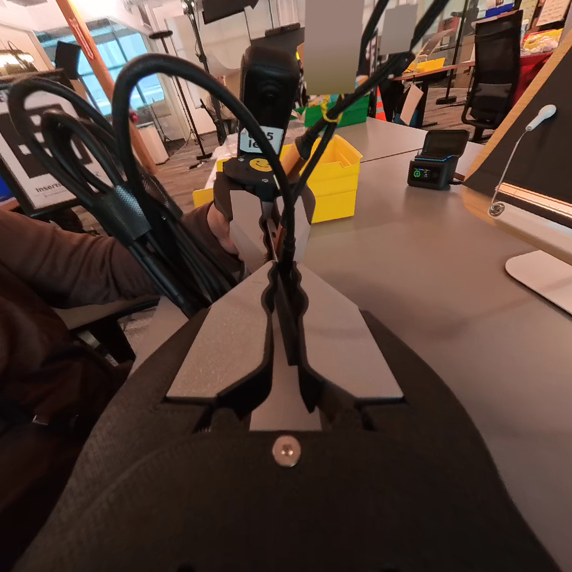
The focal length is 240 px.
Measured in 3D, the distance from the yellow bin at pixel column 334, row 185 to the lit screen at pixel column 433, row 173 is 21.4 centimeters.
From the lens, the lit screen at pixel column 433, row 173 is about 45.8 centimeters away.
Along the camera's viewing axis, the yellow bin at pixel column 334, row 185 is 40.1 centimeters out.
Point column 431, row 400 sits 6.3 centimeters from the camera.
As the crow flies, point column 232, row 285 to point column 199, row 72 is 9.5 centimeters.
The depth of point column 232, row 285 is 14.3 centimeters.
